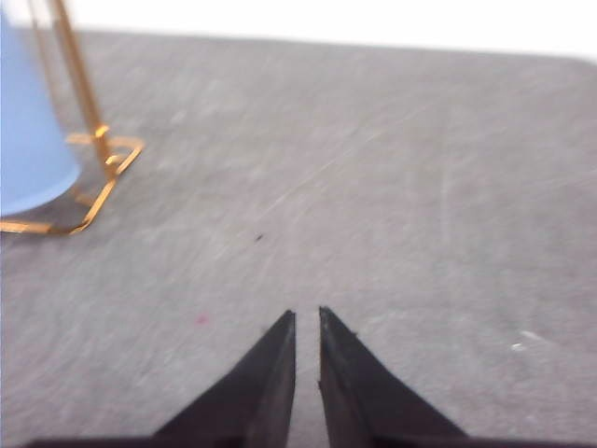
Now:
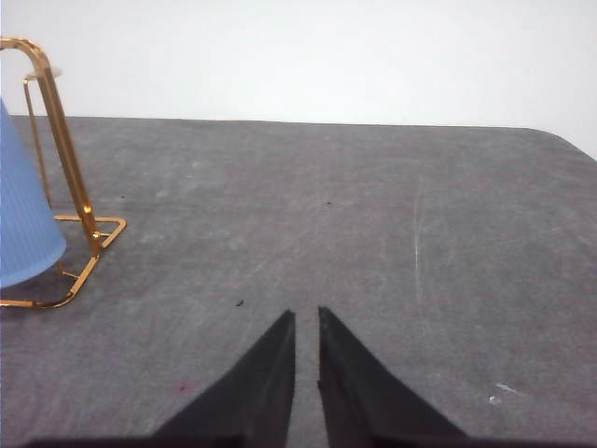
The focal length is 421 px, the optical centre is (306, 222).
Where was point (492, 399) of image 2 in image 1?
[516, 346]
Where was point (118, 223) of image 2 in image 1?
[132, 148]
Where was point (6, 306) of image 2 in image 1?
[22, 231]
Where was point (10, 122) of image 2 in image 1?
[13, 35]
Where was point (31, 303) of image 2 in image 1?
[45, 229]
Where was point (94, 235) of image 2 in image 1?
[107, 161]
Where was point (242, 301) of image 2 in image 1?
[261, 234]
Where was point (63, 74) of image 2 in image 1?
out of view
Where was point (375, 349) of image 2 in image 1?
[397, 290]
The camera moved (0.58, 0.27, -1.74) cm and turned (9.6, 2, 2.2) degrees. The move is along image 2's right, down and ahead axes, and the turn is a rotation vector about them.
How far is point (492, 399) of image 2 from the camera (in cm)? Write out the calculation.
Match in image 1: (516, 346)
Lens distortion: small
With the camera's turn undone = (516, 346) rotated by (-9.6, -2, -2.2) degrees = (517, 416)
Parallax in x = 517 - 492 = 25 px
Pixels from centre = 517 - 306 = 211 px
Depth = (focal length * move right - pixels from centre * move ahead) / parallax = (421 * 0.58 - 211 * (-1.74)) / 25 = (244.18 - (-367.14)) / 25 = 611.32 / 25 = 24.5 cm
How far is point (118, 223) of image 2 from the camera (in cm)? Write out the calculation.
Match in image 1: (132, 148)
Lens distortion: small
With the camera's turn undone = (132, 148) rotated by (-9.6, -2, -2.2) degrees = (116, 226)
Parallax in y = 226 - 223 = 3 px, too small to triangulate
Depth ~ 40.5 cm
